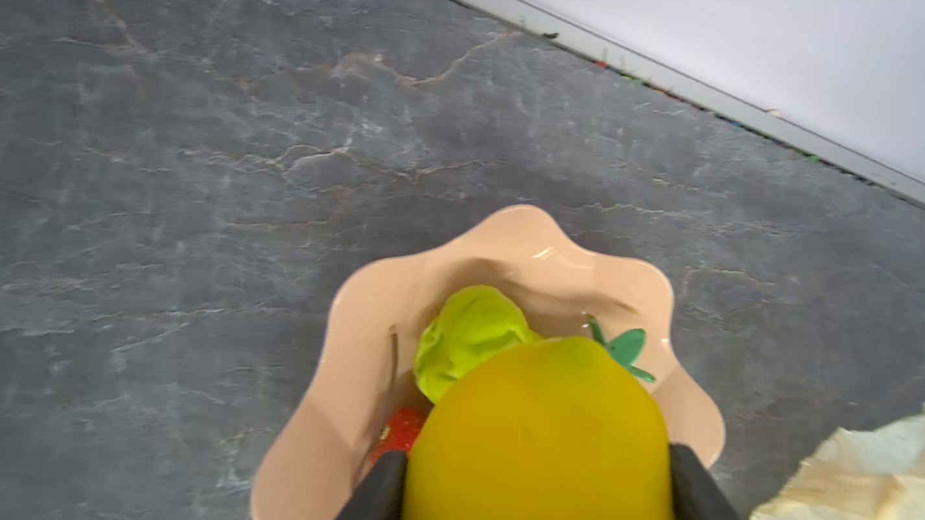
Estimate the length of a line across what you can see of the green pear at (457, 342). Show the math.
Actual size ≈ 6.4 cm
Edges: (414, 369), (517, 306)
Apparent size = √((517 − 414)² + (369 − 306)²) = 121 px
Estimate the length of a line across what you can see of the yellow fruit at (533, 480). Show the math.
Actual size ≈ 4.8 cm
Edges: (406, 480), (669, 480)
Apparent size = 669 − 406 = 263 px
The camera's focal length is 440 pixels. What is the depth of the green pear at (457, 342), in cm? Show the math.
Distance from the camera = focal length × actual size / apparent size = 440 × 6.4 / 121 = 23.3 cm
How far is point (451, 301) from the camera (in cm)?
24.0
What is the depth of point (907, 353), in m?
0.43
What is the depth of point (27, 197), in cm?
23.6
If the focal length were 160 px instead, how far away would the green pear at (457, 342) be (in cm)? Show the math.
Distance from the camera = focal length × actual size / apparent size = 160 × 6.4 / 121 = 8.5 cm
